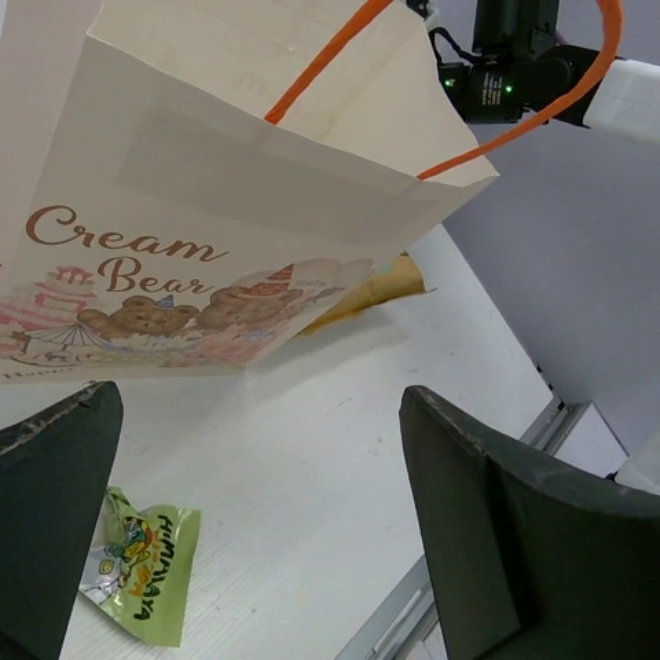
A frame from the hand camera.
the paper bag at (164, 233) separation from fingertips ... 11.1 cm
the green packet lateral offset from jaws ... left: 8.3 cm
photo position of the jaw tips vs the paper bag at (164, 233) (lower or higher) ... lower
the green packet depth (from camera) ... 33.7 cm
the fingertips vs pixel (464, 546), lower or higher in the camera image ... higher
